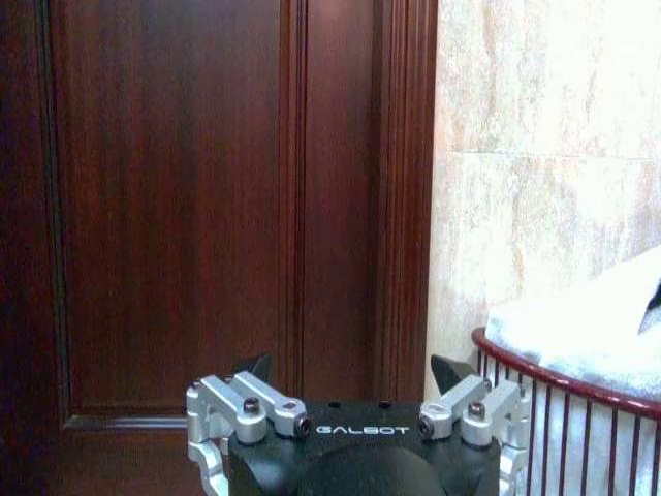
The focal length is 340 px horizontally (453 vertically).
The z-distance from the camera to the surface at x=352, y=93 is 58.9 centimetres.
The distance of the surface at x=104, y=433 from the surface at x=305, y=420 is about 67.1 centimetres.
Between the surface at x=305, y=420 and the surface at x=280, y=90, the one that comes first in depth is the surface at x=305, y=420.
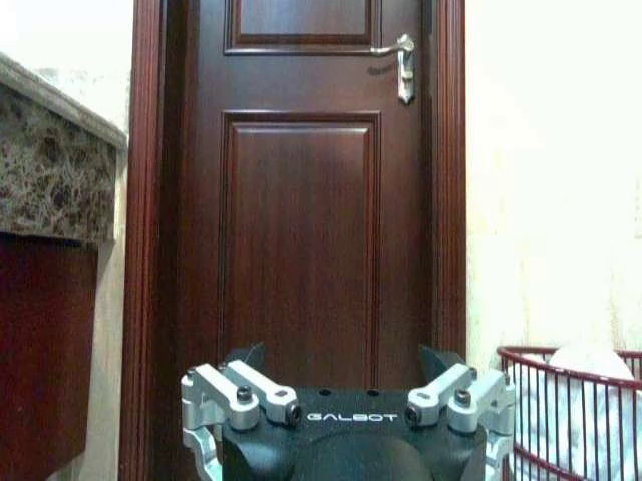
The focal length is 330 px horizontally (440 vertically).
The z-distance from the camera to the surface at x=244, y=376 is 14.5 centimetres.
The distance of the surface at x=38, y=441 from the surface at x=64, y=41 is about 71.3 centimetres.
Between the surface at x=618, y=85 and the surface at x=38, y=441, the one that comes first in depth is the surface at x=38, y=441.
